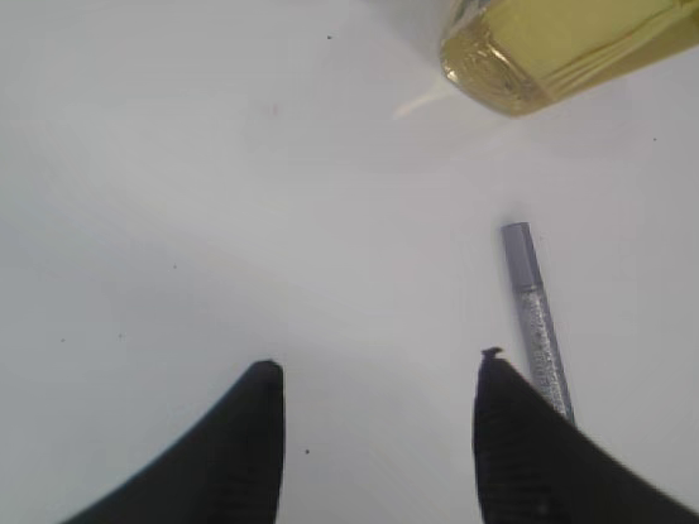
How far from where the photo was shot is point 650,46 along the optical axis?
0.203 m

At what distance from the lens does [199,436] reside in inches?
3.58

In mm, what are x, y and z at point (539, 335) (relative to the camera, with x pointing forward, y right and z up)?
(293, 90, -35)

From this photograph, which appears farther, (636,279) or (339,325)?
(636,279)

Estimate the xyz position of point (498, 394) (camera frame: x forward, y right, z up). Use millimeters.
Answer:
(102, 24, -22)

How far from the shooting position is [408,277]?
11.24 inches

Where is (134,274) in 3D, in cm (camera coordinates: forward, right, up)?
(25.8, -8.7, -0.5)

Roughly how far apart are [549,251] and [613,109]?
8.2 cm

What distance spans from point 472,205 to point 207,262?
0.408ft

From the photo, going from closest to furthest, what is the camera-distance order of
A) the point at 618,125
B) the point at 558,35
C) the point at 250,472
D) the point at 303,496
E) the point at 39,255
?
the point at 250,472 → the point at 558,35 → the point at 39,255 → the point at 303,496 → the point at 618,125

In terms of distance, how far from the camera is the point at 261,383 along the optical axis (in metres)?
0.108

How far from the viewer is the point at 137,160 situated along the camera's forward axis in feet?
0.847

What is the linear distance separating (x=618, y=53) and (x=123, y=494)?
0.688 feet

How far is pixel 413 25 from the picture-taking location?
0.286 metres

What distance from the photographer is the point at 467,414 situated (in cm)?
29.2

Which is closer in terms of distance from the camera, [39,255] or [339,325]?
[39,255]

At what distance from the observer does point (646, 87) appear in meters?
0.317

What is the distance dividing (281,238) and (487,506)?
177 mm

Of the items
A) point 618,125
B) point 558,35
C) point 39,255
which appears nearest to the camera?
point 558,35

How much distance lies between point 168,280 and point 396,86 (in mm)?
133

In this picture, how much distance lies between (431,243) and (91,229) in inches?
5.74

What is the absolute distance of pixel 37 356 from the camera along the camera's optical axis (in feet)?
0.819

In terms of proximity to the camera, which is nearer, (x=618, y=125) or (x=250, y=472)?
(x=250, y=472)
